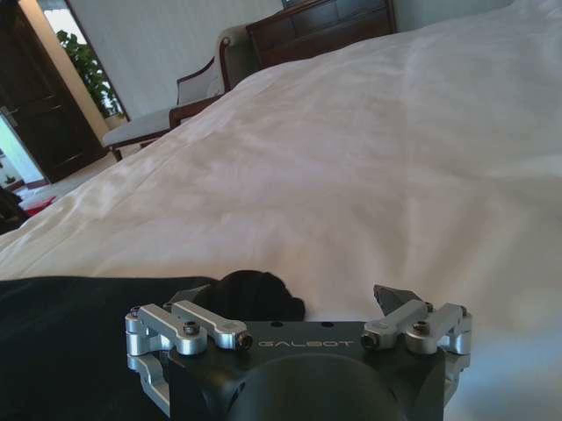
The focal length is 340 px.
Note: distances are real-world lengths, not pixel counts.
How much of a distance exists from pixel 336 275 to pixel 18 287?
30.1 centimetres

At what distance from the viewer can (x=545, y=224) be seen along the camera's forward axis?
20.7 centimetres

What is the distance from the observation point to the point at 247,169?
47.1 centimetres

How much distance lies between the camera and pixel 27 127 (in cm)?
396.2

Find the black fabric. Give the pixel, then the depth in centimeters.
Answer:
[71, 343], 24.0 centimeters

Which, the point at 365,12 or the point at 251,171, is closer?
the point at 251,171

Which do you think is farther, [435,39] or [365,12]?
[365,12]

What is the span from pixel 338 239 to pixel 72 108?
5163 mm

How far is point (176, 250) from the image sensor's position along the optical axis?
1.087ft

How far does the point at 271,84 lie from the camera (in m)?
1.001

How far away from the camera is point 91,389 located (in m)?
0.204

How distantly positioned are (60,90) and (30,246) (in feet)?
15.835

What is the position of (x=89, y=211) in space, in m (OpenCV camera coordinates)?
(-0.290, -0.003, 0.530)

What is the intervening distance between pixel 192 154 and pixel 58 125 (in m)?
4.626

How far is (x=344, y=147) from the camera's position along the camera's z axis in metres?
0.433

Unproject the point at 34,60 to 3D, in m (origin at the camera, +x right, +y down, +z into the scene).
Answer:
(-2.898, -1.854, 4.084)

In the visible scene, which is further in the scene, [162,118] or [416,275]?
[162,118]

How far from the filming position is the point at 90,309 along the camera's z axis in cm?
26.9
